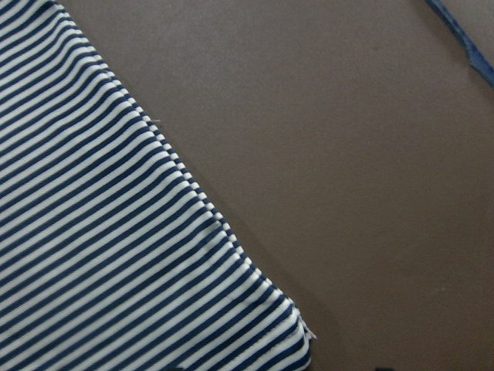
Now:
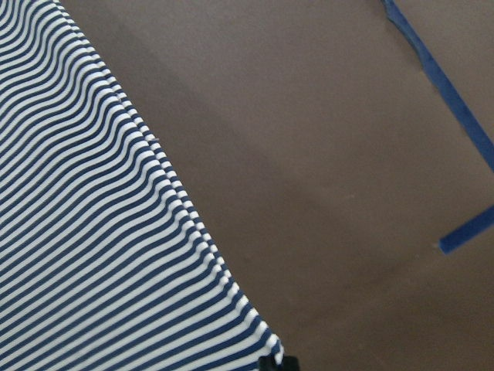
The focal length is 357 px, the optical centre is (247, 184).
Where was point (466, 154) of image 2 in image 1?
out of view
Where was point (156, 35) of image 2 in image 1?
[191, 76]
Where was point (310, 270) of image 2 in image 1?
out of view
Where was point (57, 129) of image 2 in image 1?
[63, 195]
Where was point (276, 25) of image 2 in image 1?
[338, 70]
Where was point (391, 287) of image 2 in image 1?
out of view
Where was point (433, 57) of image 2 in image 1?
out of view
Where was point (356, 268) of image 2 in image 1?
out of view
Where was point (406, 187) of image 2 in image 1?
out of view
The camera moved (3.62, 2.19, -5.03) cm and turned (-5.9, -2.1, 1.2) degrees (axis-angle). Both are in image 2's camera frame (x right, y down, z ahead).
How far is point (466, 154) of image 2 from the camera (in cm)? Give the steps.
Match in image 1: out of view, so can't triangulate
Depth ≈ 22.6 cm
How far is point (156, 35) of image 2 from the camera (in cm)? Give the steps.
Match in image 1: (191, 76)
Lens distortion: small
Corrected for the turn = (191, 76) rotated by (5.9, 2.1, -1.2) degrees = (200, 36)
Disparity in x = 200 − 156 = 44 px
Pixels from centre = 200 − 247 = -47 px
Depth = (focal length × move right − pixels from centre × move ahead) / disparity = (357 × 3.62 − (-47) × (-5.03)) / 44 = (1292.34 − 236.41) / 44 = 1055.93 / 44 = 24.0 cm
